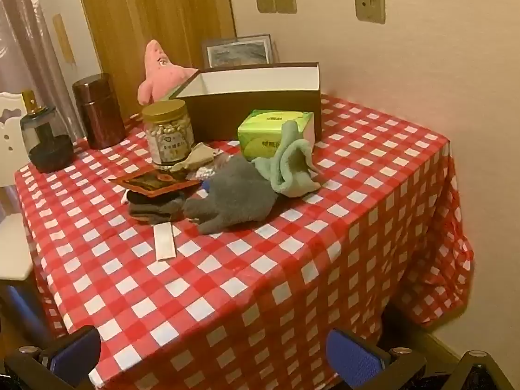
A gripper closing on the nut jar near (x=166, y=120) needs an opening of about 4 inches.
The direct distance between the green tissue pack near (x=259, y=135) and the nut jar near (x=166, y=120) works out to 7 inches.
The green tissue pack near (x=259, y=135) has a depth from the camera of 25 inches.
